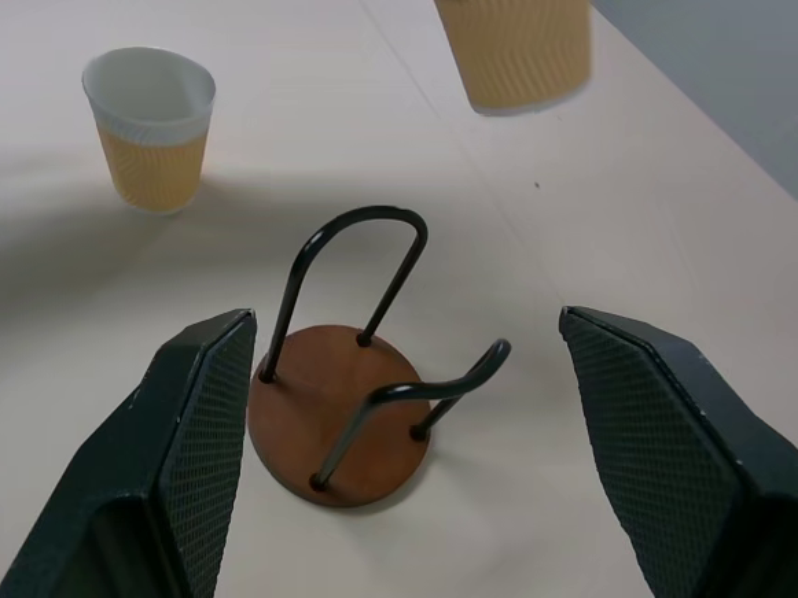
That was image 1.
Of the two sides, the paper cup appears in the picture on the left.
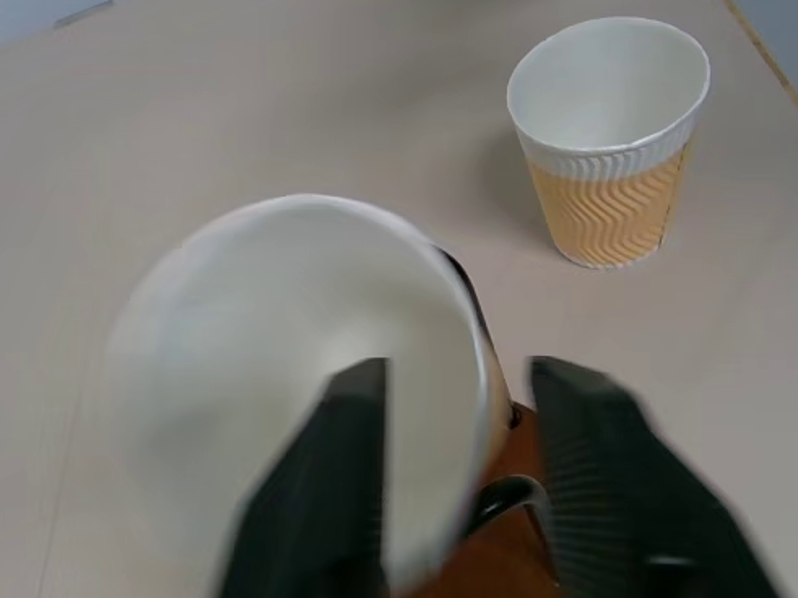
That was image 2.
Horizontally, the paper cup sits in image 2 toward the right.
